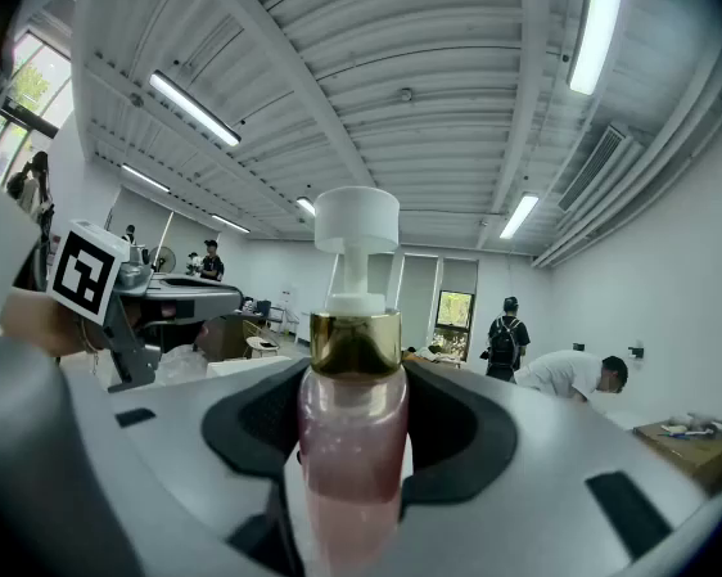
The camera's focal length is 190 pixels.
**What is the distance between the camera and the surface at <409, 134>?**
151 centimetres.

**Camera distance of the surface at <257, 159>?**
222 centimetres.

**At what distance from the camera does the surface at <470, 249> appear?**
363 centimetres.

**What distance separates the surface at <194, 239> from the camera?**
476 centimetres.

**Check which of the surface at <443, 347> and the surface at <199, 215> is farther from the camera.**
The surface at <199, 215>.

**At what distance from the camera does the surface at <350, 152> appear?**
176 centimetres.

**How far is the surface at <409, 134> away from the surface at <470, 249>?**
287 centimetres.

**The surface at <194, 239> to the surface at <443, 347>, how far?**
738 centimetres.

